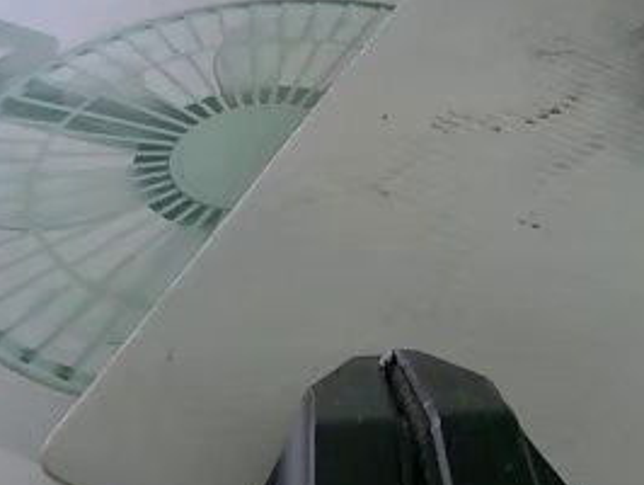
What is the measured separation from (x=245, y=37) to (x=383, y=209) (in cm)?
7.1

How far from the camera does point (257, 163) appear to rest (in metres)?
0.16

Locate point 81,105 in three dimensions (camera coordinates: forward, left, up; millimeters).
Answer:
(172, 42, 24)

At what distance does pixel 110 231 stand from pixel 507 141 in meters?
0.06

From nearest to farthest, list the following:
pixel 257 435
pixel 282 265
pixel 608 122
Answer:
pixel 257 435 < pixel 282 265 < pixel 608 122

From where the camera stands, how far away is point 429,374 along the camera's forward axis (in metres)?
0.09

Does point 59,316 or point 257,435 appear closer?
point 257,435

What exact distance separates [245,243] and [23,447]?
1.47 inches

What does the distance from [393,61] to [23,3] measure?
88 millimetres

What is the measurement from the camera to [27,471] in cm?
11.1

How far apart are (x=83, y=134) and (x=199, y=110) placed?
0.066 feet

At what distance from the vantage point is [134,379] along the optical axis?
107 millimetres

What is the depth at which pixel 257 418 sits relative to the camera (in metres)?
0.10

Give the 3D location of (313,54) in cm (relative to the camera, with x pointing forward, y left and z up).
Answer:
(18.3, 0.1, 3.5)

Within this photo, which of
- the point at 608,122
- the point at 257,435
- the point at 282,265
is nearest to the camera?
the point at 257,435

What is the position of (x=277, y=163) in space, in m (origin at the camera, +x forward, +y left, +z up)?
(0.137, 0.006, 0.011)

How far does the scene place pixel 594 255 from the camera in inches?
4.93

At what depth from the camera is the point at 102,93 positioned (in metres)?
0.17

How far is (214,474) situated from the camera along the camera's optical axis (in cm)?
9.7

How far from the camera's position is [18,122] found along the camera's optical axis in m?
0.17
